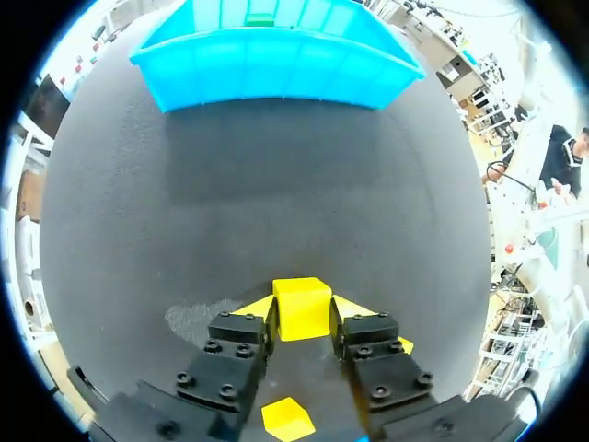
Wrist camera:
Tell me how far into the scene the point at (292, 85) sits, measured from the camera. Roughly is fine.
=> 0.13 metres or so.
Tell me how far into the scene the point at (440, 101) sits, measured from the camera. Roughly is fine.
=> 0.23 metres or so.
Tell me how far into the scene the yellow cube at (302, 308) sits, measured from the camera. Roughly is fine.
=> 0.09 metres or so.
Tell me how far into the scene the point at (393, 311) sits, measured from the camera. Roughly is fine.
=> 0.15 metres or so.
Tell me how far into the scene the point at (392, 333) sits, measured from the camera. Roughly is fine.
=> 0.07 metres or so.
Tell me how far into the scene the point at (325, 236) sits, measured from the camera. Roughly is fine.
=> 0.14 metres or so.
